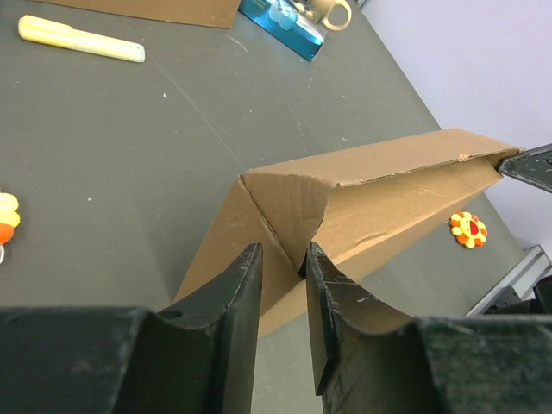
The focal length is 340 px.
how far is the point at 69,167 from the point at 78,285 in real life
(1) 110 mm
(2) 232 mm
(1)
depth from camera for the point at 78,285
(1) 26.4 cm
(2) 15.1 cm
(1)
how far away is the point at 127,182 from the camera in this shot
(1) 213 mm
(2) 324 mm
(2)
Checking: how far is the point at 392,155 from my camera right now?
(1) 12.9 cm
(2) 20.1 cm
(2)
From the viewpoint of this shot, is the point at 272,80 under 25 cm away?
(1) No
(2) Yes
(1)
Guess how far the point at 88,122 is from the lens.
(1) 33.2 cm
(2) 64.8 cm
(1)
